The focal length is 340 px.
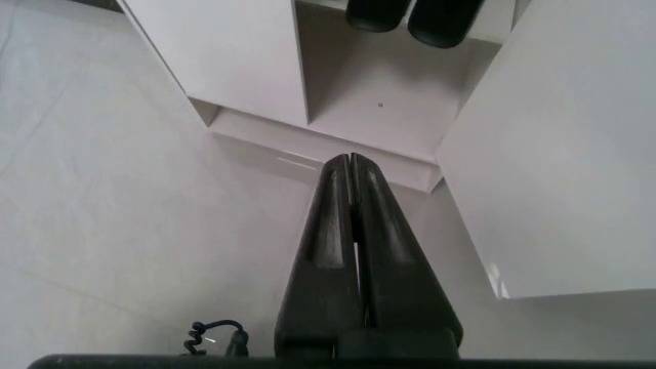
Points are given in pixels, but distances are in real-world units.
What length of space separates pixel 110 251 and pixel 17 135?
0.445 m

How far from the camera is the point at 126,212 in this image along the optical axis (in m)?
0.792

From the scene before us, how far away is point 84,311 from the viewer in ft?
2.425

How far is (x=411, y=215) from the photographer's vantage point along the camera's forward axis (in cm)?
75.0

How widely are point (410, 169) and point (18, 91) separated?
3.624 feet

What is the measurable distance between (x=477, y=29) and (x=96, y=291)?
35.46 inches

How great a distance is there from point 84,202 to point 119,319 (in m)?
0.296

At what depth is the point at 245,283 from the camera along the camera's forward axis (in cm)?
73.0

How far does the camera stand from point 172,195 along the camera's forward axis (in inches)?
31.39

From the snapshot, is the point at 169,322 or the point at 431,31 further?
the point at 169,322

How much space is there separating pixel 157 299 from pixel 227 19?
598mm

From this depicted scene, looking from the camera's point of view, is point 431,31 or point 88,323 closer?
point 431,31

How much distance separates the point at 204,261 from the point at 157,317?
0.497ft

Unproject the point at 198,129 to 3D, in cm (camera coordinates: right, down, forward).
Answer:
(-32.3, -13.0, 84.9)

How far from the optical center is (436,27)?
1.414 feet

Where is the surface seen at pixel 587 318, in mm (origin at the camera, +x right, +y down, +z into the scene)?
(535, 282, 674)

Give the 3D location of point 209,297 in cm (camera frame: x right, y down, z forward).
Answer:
(-25.3, 25.5, 72.7)

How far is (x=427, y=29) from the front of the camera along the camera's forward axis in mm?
433

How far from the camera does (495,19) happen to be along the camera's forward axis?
44.1 cm

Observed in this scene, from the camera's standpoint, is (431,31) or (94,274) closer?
(431,31)

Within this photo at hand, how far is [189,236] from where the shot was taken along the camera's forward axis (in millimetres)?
766
